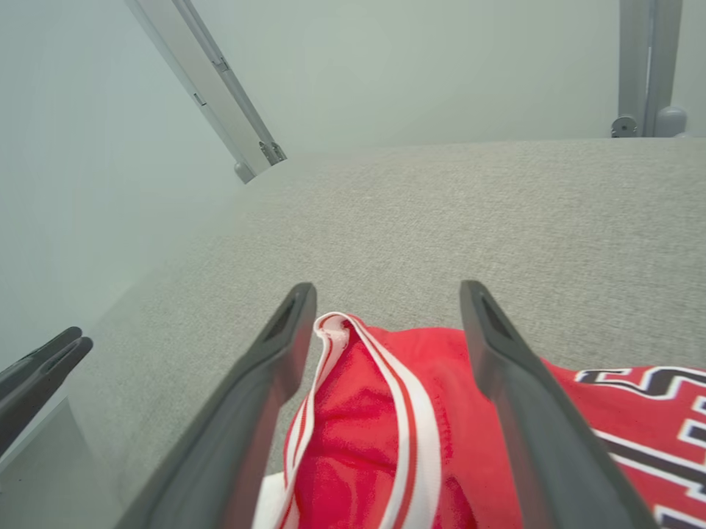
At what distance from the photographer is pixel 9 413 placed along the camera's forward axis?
0.218 m

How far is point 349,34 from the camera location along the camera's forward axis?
0.762 metres

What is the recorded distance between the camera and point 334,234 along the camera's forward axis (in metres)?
0.388

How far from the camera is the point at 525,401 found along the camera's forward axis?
70 millimetres

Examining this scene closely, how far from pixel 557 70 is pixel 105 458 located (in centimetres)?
77.8

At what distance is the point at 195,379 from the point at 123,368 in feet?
0.447

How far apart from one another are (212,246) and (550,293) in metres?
0.430

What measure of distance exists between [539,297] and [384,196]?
21.7 cm

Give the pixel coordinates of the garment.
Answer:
(353, 418)

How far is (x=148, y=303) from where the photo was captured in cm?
48.8

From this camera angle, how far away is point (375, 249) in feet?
1.118

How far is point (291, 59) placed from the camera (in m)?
0.912

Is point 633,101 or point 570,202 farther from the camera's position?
point 633,101

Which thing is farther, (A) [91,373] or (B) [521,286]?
(A) [91,373]

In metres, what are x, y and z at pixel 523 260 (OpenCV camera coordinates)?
(0.122, -0.003, 0.255)

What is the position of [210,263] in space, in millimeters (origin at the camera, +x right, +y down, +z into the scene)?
(-182, -1, 480)

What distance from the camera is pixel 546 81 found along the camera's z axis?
0.589 meters

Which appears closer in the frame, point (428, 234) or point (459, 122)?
point (428, 234)
